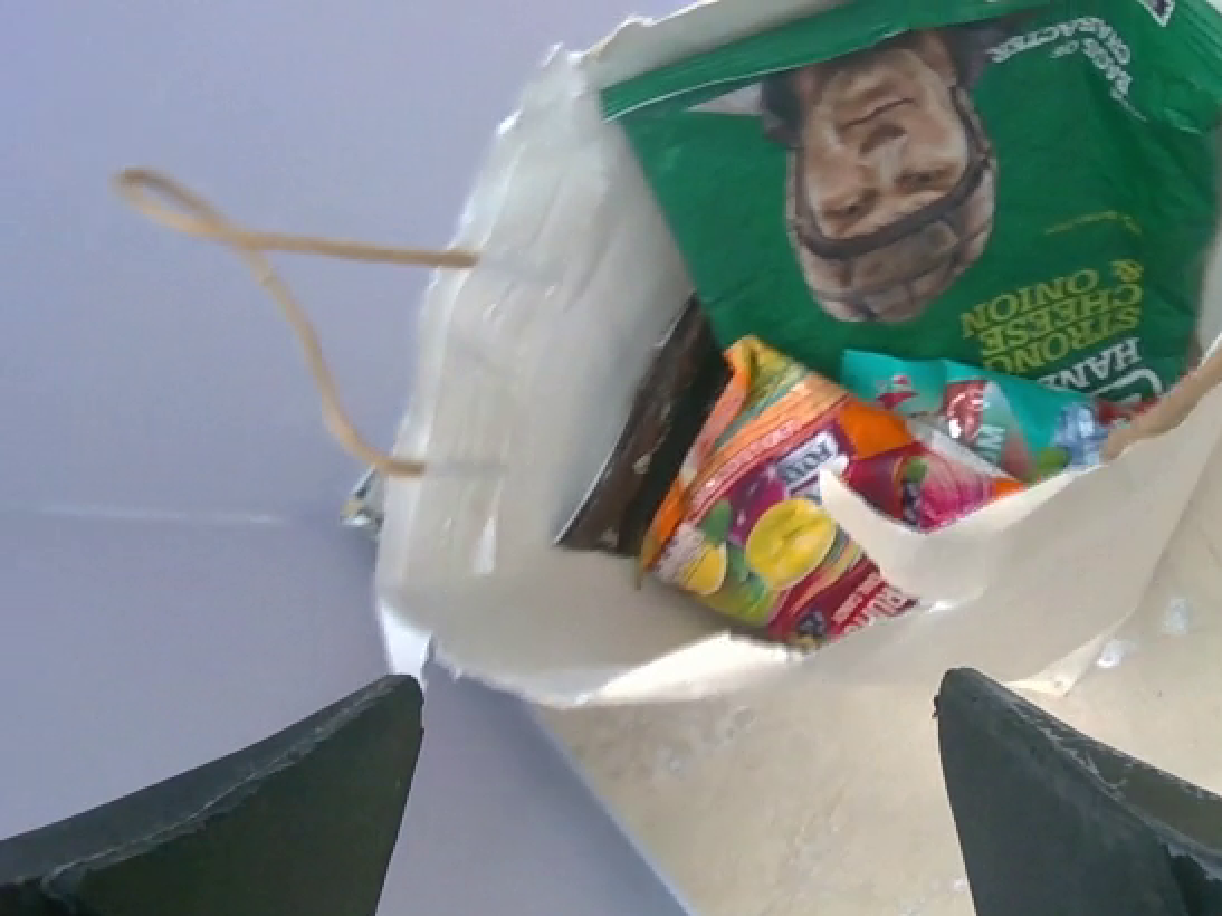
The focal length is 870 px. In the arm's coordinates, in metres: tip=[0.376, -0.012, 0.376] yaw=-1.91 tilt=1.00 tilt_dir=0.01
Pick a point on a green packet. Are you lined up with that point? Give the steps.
Green packet: at (961, 202)
Going straight down, the gripper lands at: (1018, 636)
Offset right in the picture ≈ 0.015 m, after correcting for the viewing angle (in raw pixels, the point is left of the landing spot)
Offset up in the picture ≈ 0.157 m
Picture right, in the arm's axes = (cos(yaw), sin(yaw)) = (cos(-1.91), sin(-1.91)) = (-0.333, -0.943)
Picture up, in the arm's axes = (-sin(yaw), cos(yaw)) = (0.943, -0.333)
Move = offset right × picture right + offset up × picture up = 0.015 × (-0.333, -0.943) + 0.157 × (0.943, -0.333) = (0.143, -0.066) m
Goal = tip + move = (0.376, -0.012) + (0.143, -0.066) = (0.519, -0.078) m
Distance to move = √(0.143² + (-0.066)²) = 0.157 m
Lined up (within 0.02 m)? 0.157 ≥ 0.02, so no
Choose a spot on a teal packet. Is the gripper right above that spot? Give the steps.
Teal packet: at (984, 414)
Going straight down, the gripper lands at: (1018, 636)
Offset right in the picture ≈ 0.010 m, after correcting for the viewing angle (in raw pixels, the point is left of the landing spot)
Offset up in the picture ≈ 0.092 m
Picture right, in the arm's axes = (cos(yaw), sin(yaw)) = (cos(-1.91), sin(-1.91)) = (-0.333, -0.943)
Picture up, in the arm's axes = (-sin(yaw), cos(yaw)) = (0.943, -0.333)
Move = offset right × picture right + offset up × picture up = 0.010 × (-0.333, -0.943) + 0.092 × (0.943, -0.333) = (0.083, -0.040) m
Goal = tip + move = (0.376, -0.012) + (0.083, -0.040) = (0.459, -0.052) m
Distance to move = √(0.083² + (-0.040)²) = 0.092 m
Lined up (within 0.02 m)? 0.092 ≥ 0.02, so no
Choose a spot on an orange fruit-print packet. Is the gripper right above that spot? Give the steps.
Orange fruit-print packet: at (771, 514)
Going straight down, the gripper lands at: (1018, 636)
Offset right in the picture ≈ -0.063 m
Offset up in the picture ≈ 0.051 m
Picture right, in the arm's axes = (cos(yaw), sin(yaw)) = (cos(-1.91), sin(-1.91)) = (-0.333, -0.943)
Picture up, in the arm's axes = (-sin(yaw), cos(yaw)) = (0.943, -0.333)
Move = offset right × picture right + offset up × picture up = -0.063 × (-0.333, -0.943) + 0.051 × (0.943, -0.333) = (0.069, 0.042) m
Goal = tip + move = (0.376, -0.012) + (0.069, 0.042) = (0.445, 0.030) m
Distance to move = √(0.069² + 0.042²) = 0.081 m
Lined up (within 0.02 m)? 0.081 ≥ 0.02, so no
